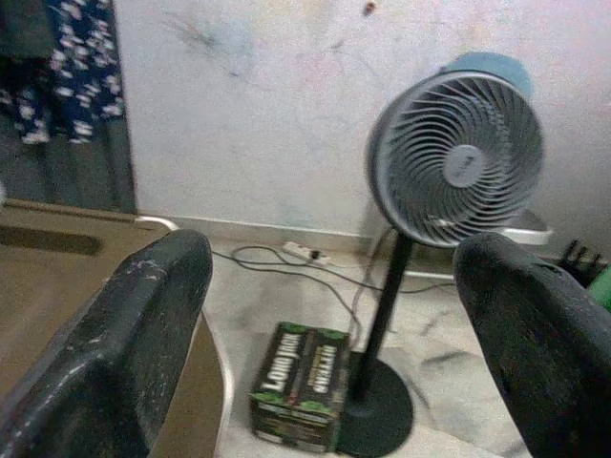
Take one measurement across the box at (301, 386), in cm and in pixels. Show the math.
Physical span ~ 19.0 cm
Endpoints: (256, 378), (344, 394)
Span in the image = sqrt((344 - 256)**2 + (394 - 378)**2) = 89 px
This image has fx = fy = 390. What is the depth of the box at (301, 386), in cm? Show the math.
Distance = focal length * physical span / span in the image = 390 * 19.0 / 89 = 83.3 cm
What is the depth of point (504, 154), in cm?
56.1
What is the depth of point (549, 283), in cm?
7.0
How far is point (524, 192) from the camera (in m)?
0.571
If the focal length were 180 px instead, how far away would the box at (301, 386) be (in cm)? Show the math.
Distance = focal length * physical span / span in the image = 180 * 19.0 / 89 = 38.4 cm
